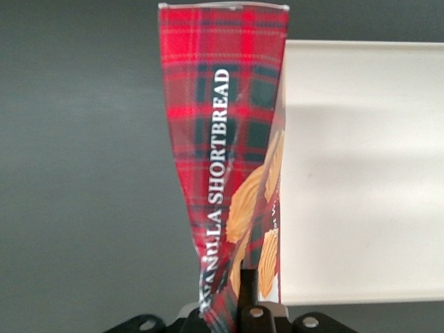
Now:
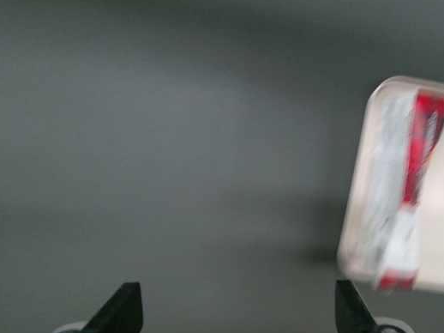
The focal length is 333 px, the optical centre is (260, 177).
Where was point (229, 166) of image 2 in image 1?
[85, 185]
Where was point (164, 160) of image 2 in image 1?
[0, 191]
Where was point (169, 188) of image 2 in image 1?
[16, 225]
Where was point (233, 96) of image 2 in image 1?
[69, 94]
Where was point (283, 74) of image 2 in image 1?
[127, 53]
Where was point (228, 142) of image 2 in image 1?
[77, 155]
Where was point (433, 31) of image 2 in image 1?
out of view
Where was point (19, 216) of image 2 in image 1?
out of view
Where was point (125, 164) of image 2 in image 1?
out of view
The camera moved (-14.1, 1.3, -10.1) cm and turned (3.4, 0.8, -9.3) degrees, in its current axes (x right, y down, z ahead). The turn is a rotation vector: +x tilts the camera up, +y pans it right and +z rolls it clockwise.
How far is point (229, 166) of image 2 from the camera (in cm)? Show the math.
Same point in image 1: (85, 185)
Lens distortion: small
Without the rotation = (85, 185) rotated by (-3.4, -0.8, 9.3) degrees = (78, 176)
Shift in x = 78 − 229 = -151 px
Pixels from centre = 78 − 260 = -182 px
Depth = (focal length × move right − pixels from centre × move ahead) / shift = (333 × (-14.1) − (-182) × (-10.1)) / (-151) = (-4695.3 − 1838.2) / (-151) = -6533.5 / (-151) = 43.3 cm
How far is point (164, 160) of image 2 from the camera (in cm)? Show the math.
Same point in image 1: (0, 191)
Lens distortion: small
Without the rotation = (0, 191) rotated by (-3.4, -0.8, 9.3) degrees = (-8, 168)
Shift in x = -8 − 164 = -172 px
Pixels from centre = -8 − 260 = -268 px
Depth = (focal length × move right − pixels from centre × move ahead) / shift = (333 × (-14.1) − (-268) × (-10.1)) / (-172) = (-4695.3 − 2706.8) / (-172) = -7402.1 / (-172) = 43.0 cm
